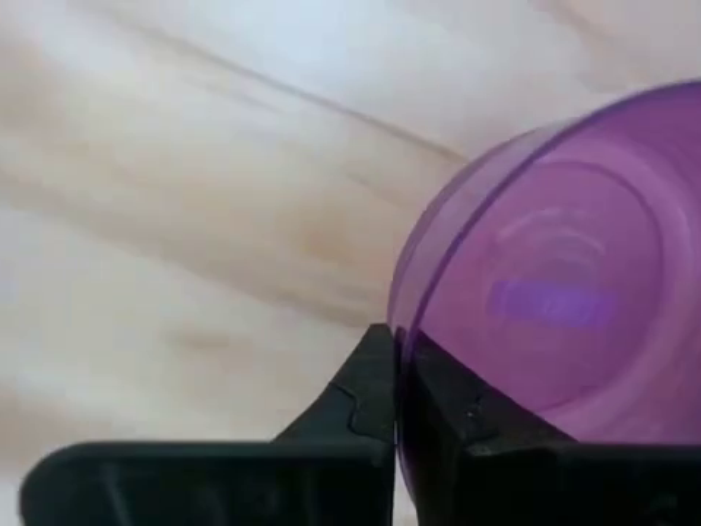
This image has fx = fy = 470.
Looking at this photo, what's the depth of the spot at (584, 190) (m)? Looks like 0.135 m.
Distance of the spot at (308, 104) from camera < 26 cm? Yes.
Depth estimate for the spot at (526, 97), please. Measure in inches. Somewhere near 6.9 in.
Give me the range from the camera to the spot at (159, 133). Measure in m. About 0.176 m.
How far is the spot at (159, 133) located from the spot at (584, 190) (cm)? Straight line: 14.6 cm.
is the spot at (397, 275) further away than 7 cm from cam Yes.
